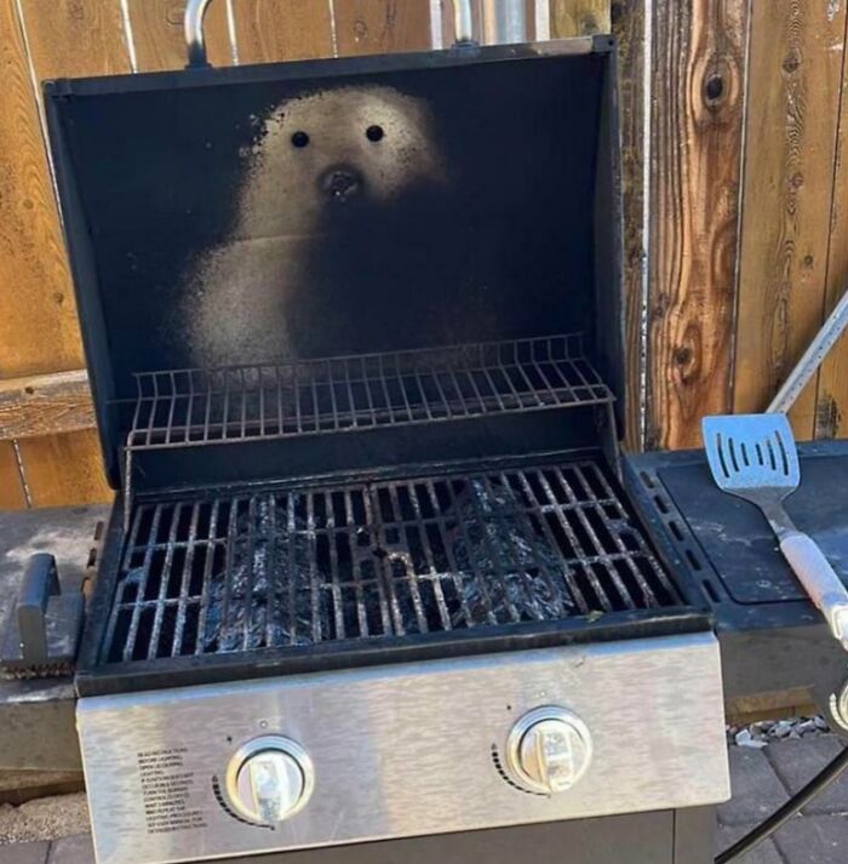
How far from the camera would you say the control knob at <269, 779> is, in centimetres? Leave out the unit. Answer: 129.0
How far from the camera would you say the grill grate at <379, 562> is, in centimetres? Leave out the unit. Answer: 149.1
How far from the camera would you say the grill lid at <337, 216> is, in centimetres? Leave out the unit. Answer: 161.4
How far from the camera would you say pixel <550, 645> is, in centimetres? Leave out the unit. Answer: 132.9
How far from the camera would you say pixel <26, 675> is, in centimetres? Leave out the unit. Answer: 135.5
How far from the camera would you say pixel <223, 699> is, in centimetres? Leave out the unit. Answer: 130.1
